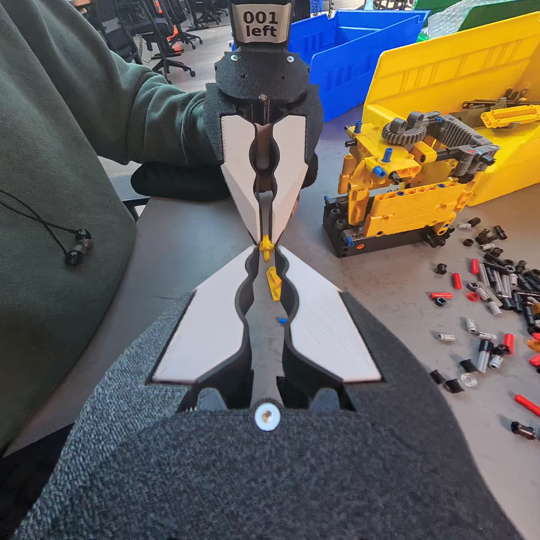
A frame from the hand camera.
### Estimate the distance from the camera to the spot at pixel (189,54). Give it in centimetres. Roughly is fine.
387cm

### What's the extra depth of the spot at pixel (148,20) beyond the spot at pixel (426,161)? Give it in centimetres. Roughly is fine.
261cm

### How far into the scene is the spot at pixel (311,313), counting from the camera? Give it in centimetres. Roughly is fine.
8cm

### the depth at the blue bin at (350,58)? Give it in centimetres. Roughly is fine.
35cm

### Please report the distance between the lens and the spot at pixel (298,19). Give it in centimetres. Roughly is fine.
213cm

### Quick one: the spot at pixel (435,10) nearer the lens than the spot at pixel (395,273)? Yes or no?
No

